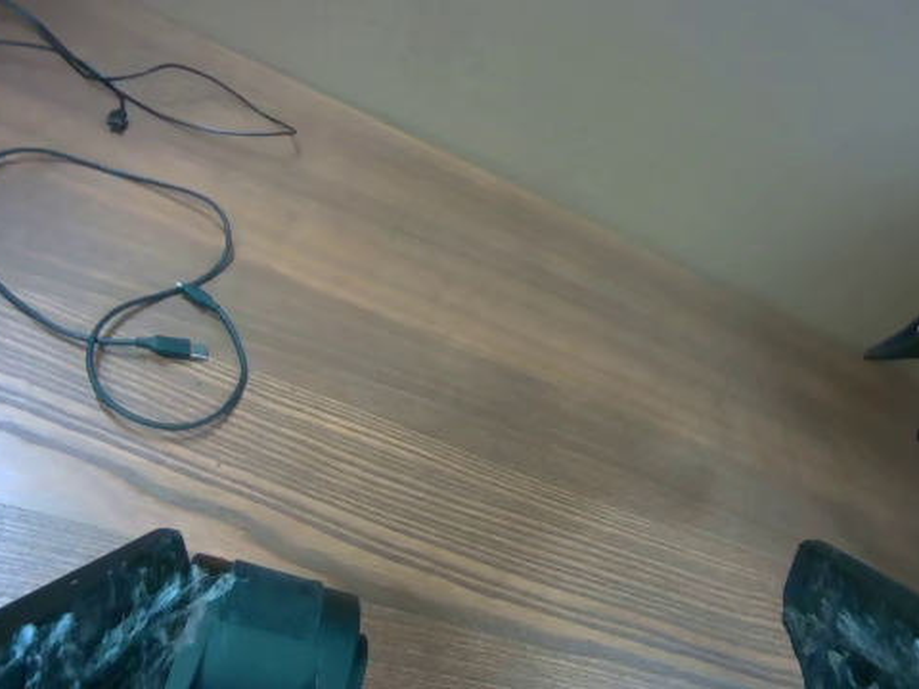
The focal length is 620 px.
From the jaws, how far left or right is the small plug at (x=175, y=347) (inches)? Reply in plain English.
The horizontal offset in the image from the tool tip to the small plug at (x=175, y=347) is 9.4 inches left.

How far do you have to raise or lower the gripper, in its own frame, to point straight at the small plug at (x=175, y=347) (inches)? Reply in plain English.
The up/down offset of the small plug at (x=175, y=347) from the tool axis, in gripper coordinates, is 5.1 inches down.

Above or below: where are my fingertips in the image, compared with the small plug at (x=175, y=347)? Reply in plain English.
In the image, the fingertips are below the small plug at (x=175, y=347).

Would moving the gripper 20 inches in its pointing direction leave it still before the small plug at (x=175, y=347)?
nope

